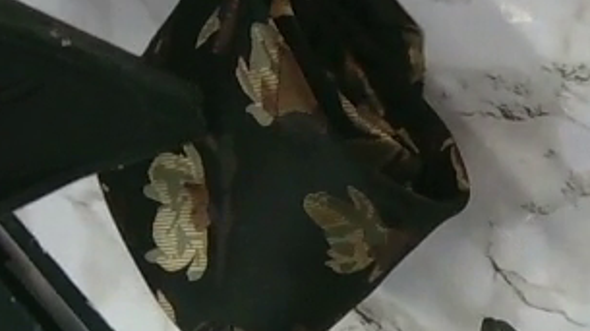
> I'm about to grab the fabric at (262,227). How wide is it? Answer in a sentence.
A gripper closing on the fabric at (262,227) needs an opening of about 0.095 m.
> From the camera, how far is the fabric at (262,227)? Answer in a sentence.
The fabric at (262,227) appears at a camera distance of 0.166 m.
